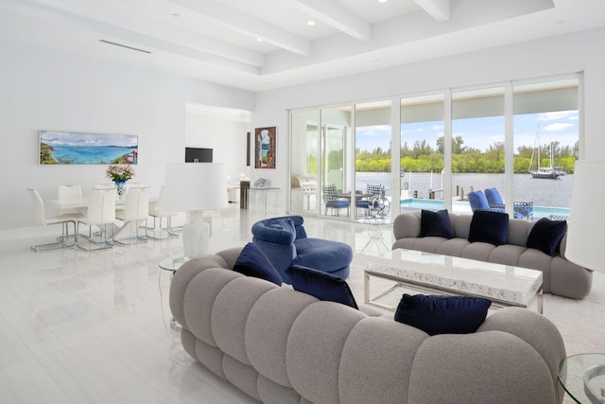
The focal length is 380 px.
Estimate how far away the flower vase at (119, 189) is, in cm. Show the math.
Endpoints: (120, 180), (120, 198)
Real span ≈ 31.7 cm
Span in the image = 198 - 180 = 18 px
Depth = focal length · real span / span in the image = 380 · 31.7 / 18 = 669.2 cm
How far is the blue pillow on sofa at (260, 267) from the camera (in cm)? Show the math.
Endpoints: (234, 262), (282, 282)
Real span ≈ 32.7 cm
Span in the image = √((282 - 234)² + (282 - 262)²) = 52 px
Depth = focal length · real span / span in the image = 380 · 32.7 / 52 = 239.0 cm
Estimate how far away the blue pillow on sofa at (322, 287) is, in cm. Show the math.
Endpoints: (287, 268), (357, 309)
Real span ≈ 39.7 cm
Span in the image = √((357 - 287)² + (309 - 268)²) = 81 px
Depth = focal length · real span / span in the image = 380 · 39.7 / 81 = 186.2 cm
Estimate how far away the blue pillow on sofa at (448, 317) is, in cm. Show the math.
Endpoints: (395, 313), (486, 317)
Real span ≈ 36.3 cm
Span in the image = √((486 - 395)² + (317 - 313)²) = 91 px
Depth = focal length · real span / span in the image = 380 · 36.3 / 91 = 151.6 cm
